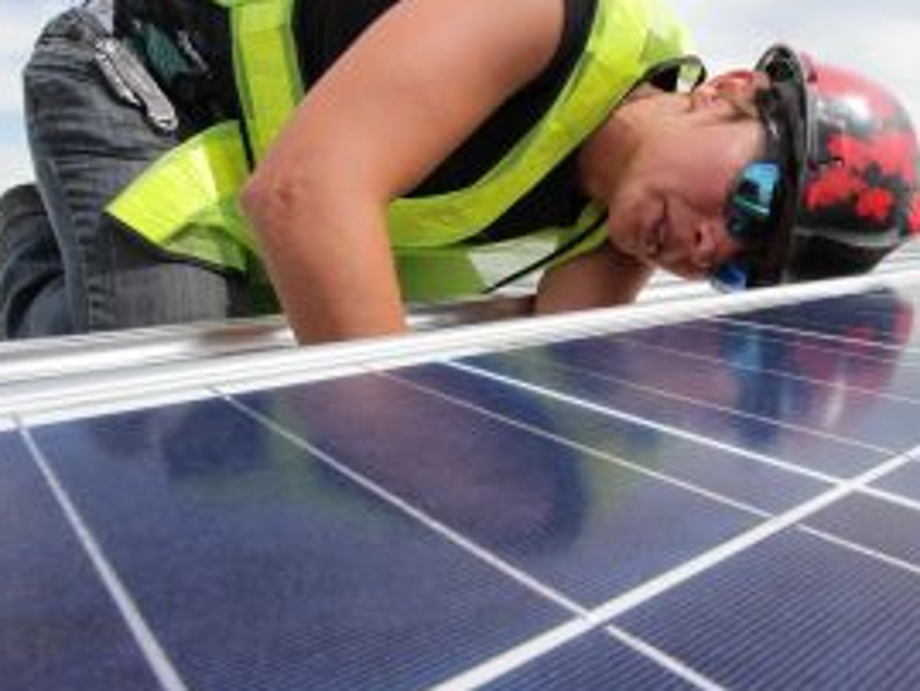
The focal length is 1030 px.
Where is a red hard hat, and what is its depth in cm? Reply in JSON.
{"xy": [836, 172], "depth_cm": 101.1}
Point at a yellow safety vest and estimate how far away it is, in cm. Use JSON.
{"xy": [278, 87], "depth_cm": 96.9}
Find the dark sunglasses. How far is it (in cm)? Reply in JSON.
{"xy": [754, 203], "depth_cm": 98.2}
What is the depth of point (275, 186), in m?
0.80
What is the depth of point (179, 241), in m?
0.99
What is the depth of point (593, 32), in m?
0.88
